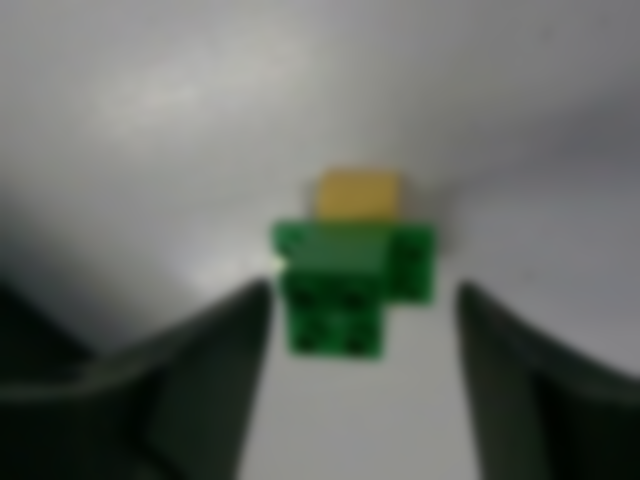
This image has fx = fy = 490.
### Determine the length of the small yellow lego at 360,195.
About 3.4 centimeters

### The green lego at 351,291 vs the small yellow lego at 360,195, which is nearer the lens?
The green lego

